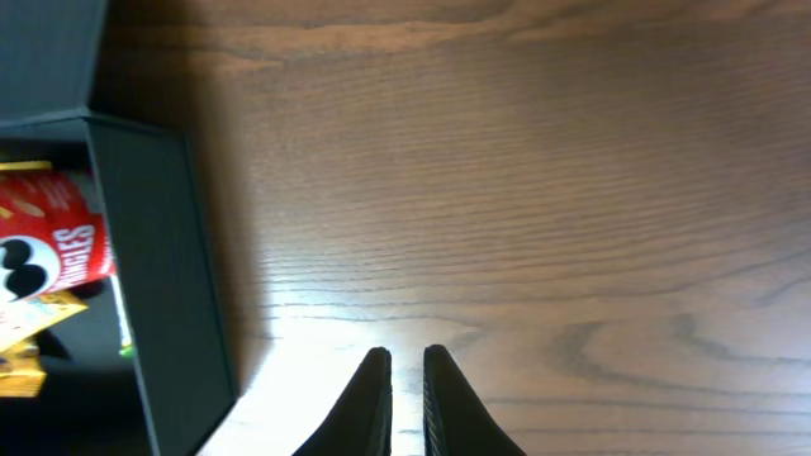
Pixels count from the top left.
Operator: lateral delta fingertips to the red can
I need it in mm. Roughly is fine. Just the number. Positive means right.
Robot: -172
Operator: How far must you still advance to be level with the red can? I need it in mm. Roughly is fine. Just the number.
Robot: 108
